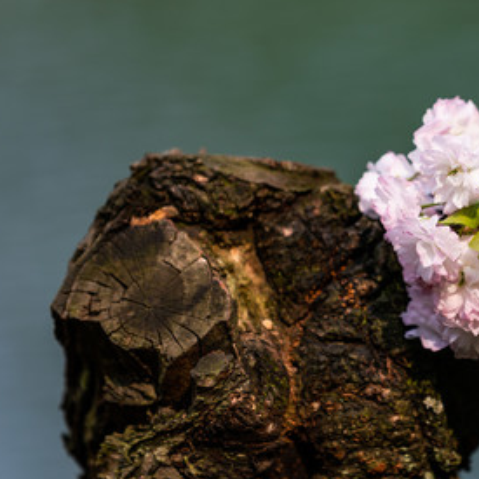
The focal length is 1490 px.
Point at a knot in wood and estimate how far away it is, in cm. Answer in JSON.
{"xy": [150, 291], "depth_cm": 67.1}
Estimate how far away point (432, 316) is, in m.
0.670
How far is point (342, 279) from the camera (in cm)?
69.5
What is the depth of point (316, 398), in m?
0.679
